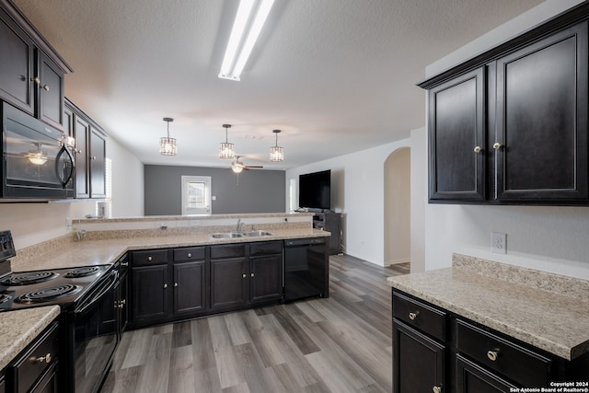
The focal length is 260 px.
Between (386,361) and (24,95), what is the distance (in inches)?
123

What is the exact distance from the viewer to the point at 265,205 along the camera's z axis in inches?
390

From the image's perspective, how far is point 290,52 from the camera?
190 centimetres

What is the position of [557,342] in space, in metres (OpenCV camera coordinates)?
(0.95, 0.53, 0.94)

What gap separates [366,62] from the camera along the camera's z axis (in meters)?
2.04

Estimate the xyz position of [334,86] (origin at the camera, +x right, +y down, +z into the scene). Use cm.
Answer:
(38, -105, 250)

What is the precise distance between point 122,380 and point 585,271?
306 cm

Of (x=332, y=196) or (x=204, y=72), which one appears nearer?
(x=204, y=72)

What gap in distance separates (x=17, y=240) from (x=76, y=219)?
1.08 m

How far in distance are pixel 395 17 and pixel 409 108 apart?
5.59ft

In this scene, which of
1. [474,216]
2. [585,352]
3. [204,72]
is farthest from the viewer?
[204,72]

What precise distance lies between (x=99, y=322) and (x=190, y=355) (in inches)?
35.8

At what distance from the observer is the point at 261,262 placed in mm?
3260

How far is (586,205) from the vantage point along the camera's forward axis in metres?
1.10

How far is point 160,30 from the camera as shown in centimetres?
165

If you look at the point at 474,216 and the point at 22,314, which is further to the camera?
the point at 474,216

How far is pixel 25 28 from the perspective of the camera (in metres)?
1.42

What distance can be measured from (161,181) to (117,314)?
7.06m

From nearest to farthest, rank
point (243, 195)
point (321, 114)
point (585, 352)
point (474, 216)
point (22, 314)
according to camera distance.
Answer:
point (585, 352) < point (22, 314) < point (474, 216) < point (321, 114) < point (243, 195)

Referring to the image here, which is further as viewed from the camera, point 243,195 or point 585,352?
point 243,195

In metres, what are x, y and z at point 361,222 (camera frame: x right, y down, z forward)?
(1.53, 0.59, 5.98)

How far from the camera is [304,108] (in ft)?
10.1

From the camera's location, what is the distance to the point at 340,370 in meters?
2.15
